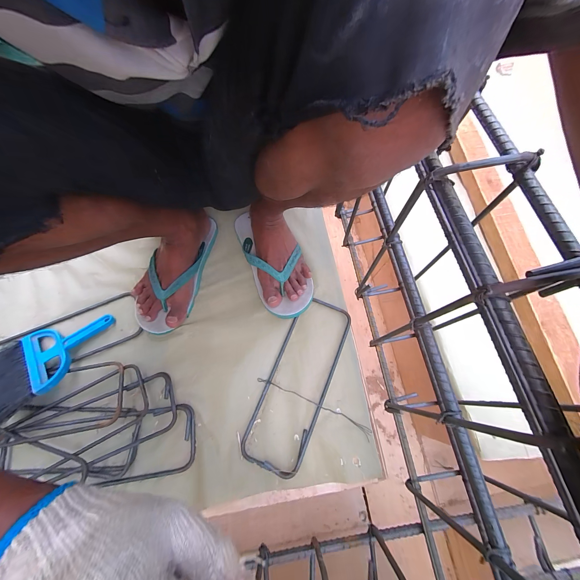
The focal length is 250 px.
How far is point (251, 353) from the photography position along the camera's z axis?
0.47m

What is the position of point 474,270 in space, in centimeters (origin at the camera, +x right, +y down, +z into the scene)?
(13.6, -1.5, 18.7)

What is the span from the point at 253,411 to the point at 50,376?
34.2cm

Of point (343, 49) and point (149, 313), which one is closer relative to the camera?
point (343, 49)

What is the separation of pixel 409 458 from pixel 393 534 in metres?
0.10

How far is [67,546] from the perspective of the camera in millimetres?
146

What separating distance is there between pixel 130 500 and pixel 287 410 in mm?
288

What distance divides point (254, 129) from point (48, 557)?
30.2 centimetres

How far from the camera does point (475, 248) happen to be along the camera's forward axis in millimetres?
190

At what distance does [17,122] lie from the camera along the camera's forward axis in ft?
0.56

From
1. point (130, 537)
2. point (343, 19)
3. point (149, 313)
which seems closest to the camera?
point (343, 19)

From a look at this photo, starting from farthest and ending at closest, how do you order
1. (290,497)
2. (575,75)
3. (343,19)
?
(290,497) → (575,75) → (343,19)

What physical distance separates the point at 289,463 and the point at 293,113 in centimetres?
45.6

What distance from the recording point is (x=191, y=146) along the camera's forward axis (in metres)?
0.34

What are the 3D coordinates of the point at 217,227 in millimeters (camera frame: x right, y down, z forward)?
(-163, -140, 570)

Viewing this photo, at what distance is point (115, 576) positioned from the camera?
13.4 centimetres

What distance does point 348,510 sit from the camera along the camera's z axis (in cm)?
55.3

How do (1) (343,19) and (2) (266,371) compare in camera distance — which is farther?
(2) (266,371)

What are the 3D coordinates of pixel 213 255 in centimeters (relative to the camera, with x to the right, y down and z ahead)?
(-16.6, -7.5, 55.4)

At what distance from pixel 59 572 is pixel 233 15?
0.33 m

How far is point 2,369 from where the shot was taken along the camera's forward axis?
1.349ft

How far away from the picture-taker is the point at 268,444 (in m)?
0.41

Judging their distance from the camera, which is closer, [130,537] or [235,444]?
[130,537]
